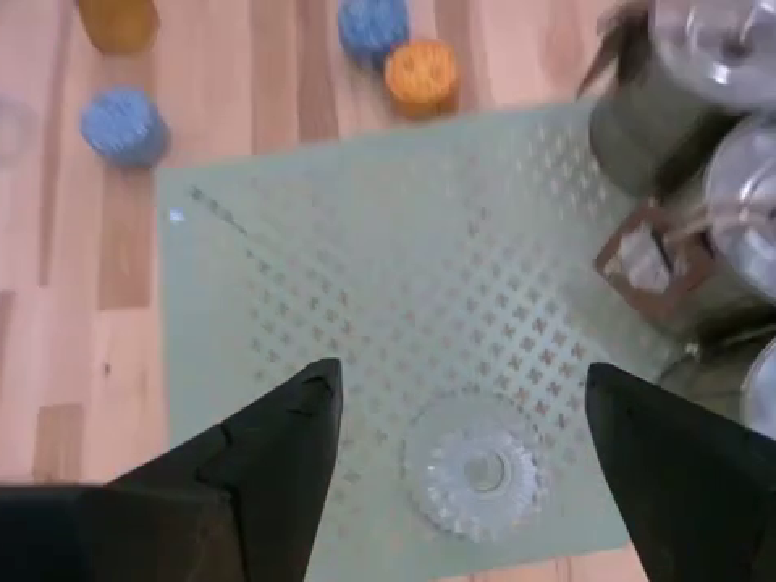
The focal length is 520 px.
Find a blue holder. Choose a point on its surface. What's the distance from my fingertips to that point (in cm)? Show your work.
Where the fingertips would meet: at (467, 382), depth ≈ 10.9 cm
Blue holder: at (122, 123), depth ≈ 43.3 cm
Forward = object depth − fingertip depth = 43.3 − 10.9 = 32.4 cm
Right of the fingertips ≈ -25.7 cm
Down from the fingertips ≈ -16.1 cm
Straight-line distance = √(forward² + right² + down²) = √(32.4² + (-25.7)² + (-16.1)²) = 44.4 cm
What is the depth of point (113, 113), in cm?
43.5
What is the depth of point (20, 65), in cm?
50.9
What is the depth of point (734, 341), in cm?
21.3
